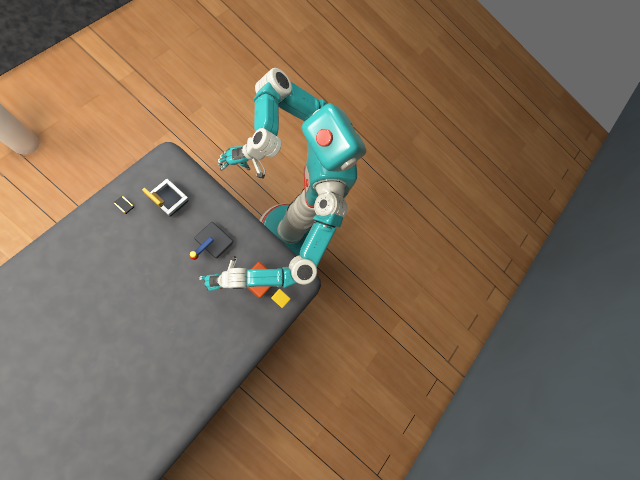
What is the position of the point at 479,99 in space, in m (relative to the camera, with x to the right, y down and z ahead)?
(1.379, -1.214, 2.845)

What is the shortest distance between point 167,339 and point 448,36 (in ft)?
10.629

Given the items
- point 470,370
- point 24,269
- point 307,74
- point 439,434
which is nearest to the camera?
point 24,269

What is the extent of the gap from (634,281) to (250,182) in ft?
7.466

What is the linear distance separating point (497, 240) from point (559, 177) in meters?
0.953

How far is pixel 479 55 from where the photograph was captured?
9.698ft

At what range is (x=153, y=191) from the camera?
115.8cm

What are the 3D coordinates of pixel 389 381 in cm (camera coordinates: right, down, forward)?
(45.1, 91.8, 213.5)

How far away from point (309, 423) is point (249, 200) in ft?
4.661

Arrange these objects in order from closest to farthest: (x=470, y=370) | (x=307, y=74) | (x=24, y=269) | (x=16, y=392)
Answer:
(x=16, y=392) < (x=24, y=269) < (x=470, y=370) < (x=307, y=74)

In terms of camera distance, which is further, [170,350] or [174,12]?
[174,12]

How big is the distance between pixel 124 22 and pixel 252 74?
2.867 ft

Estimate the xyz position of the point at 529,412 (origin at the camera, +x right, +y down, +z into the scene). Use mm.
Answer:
(1081, 890, 1698)

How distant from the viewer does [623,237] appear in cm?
206.6

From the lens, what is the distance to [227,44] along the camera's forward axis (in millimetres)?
2344

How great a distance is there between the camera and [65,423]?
3.283 feet

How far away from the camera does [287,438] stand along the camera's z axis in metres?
1.914

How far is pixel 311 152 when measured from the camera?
3.389 feet

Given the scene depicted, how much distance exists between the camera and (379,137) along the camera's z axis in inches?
98.63

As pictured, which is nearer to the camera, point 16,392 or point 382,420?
point 16,392

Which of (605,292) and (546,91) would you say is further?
(546,91)

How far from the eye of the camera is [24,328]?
102.4 cm

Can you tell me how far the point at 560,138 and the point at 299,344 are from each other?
295.8 cm
